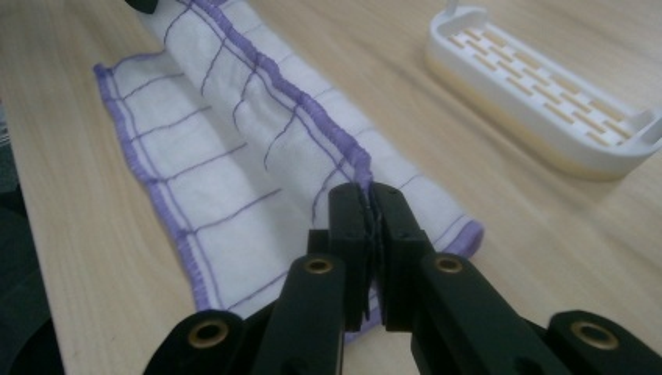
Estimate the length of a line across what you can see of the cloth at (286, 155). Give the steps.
Actual span ≈ 14.9 cm
Edge pixels: (184, 264), (344, 95)
Span in the image = sqrt((344 - 184)^2 + (264 - 95)^2) = 233 px
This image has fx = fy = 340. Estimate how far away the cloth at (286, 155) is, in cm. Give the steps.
Depth = focal length * actual span / span in the image = 340 * 14.9 / 233 = 21.7 cm
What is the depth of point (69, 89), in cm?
24.6
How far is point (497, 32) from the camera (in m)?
0.265
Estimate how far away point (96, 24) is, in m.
0.292
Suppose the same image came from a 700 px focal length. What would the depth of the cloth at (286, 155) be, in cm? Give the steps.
Depth = focal length * actual span / span in the image = 700 * 14.9 / 233 = 44.8 cm
